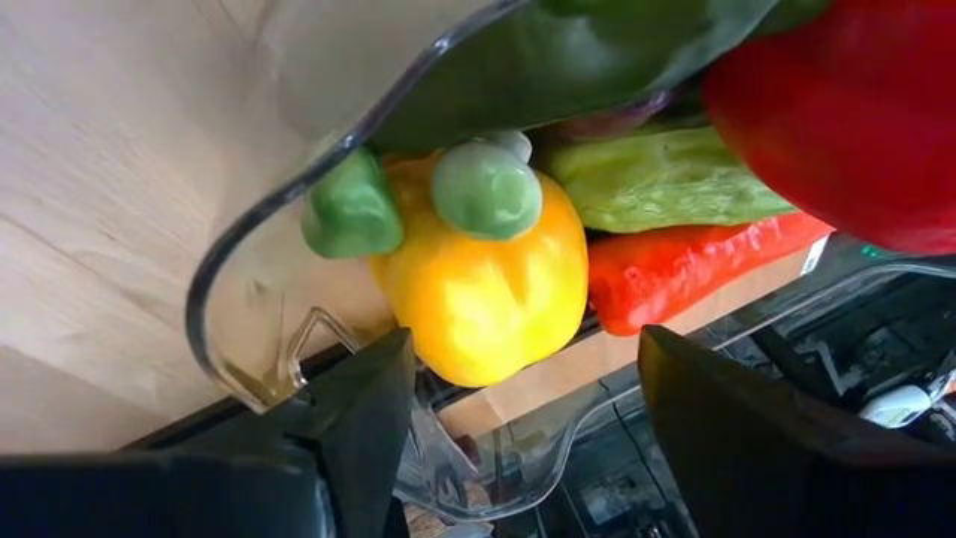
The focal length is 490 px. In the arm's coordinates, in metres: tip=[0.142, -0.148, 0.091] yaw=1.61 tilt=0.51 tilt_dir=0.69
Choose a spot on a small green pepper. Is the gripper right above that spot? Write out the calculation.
Small green pepper: pixel (353, 229)
Where the gripper would land: (471, 248)
Error right in the picture ≈ -0.030 m
Error up in the picture ≈ 0.016 m
Picture right, in the arm's axes = (cos(yaw), sin(yaw)) = (cos(1.61), sin(1.61)) = (-0.039, 0.999)
Picture up, in the arm's axes = (-sin(yaw), cos(yaw)) = (-0.999, -0.039)
Move = error right * picture right + error up * picture up = -0.030 * (-0.039, 0.999) + 0.016 * (-0.999, -0.039) = (-0.015, -0.031) m
New position = tip + move = (0.142, -0.148) + (-0.015, -0.031) = (0.127, -0.179) m
Length of the move = sqrt((-0.015)^2 + (-0.031)^2) = 0.034 m
Lined up (within 0.02 m)? 0.034 >= 0.02, so no
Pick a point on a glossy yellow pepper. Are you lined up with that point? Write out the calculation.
Glossy yellow pepper: pixel (486, 296)
Where the gripper would land: (471, 248)
Error right in the picture ≈ 0.002 m
Error up in the picture ≈ -0.016 m
Picture right, in the arm's axes = (cos(yaw), sin(yaw)) = (cos(1.61), sin(1.61)) = (-0.039, 0.999)
Picture up, in the arm's axes = (-sin(yaw), cos(yaw)) = (-0.999, -0.039)
Move = error right * picture right + error up * picture up = 0.002 * (-0.039, 0.999) + (-0.016) * (-0.999, -0.039) = (0.016, 0.003) m
New position = tip + move = (0.142, -0.148) + (0.016, 0.003) = (0.158, -0.145) m
Length of the move = sqrt(0.016^2 + 0.003^2) = 0.016 m
Lined up (within 0.02 m)? 0.016 < 0.02, so yes
